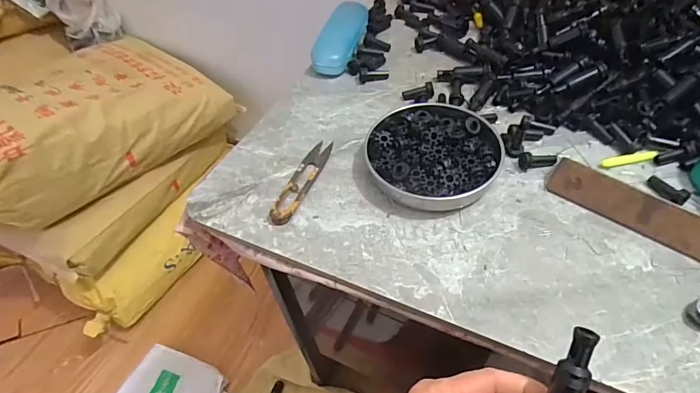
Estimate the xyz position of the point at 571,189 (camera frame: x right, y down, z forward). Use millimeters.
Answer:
(222, -7, 407)

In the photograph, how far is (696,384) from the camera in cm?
29.0

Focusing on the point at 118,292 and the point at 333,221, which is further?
the point at 118,292

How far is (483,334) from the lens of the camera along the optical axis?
1.081 feet

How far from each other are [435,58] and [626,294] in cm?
38.7

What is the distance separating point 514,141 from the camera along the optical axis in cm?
44.5

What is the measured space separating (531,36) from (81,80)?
1.029 metres

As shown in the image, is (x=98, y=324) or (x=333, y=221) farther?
(x=98, y=324)

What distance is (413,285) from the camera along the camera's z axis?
1.187ft

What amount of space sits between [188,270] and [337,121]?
0.934 m

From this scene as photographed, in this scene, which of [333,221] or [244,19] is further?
[244,19]

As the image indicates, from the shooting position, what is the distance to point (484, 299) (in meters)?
0.348

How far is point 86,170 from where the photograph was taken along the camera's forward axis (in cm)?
98.8

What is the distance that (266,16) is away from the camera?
1041 mm

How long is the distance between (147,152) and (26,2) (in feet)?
1.892

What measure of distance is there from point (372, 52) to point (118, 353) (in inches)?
43.28

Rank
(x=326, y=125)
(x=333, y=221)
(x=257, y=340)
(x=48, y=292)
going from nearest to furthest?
(x=333, y=221), (x=326, y=125), (x=257, y=340), (x=48, y=292)

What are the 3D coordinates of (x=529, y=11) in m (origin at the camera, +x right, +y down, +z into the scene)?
(0.251, -0.257, 0.581)

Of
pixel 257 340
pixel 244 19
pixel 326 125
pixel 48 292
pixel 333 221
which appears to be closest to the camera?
pixel 333 221

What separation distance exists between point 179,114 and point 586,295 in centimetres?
106.7

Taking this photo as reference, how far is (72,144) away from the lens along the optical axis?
967mm

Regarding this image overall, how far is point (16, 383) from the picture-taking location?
1.182 metres

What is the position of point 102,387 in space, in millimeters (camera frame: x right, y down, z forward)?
(-652, 508, 1149)
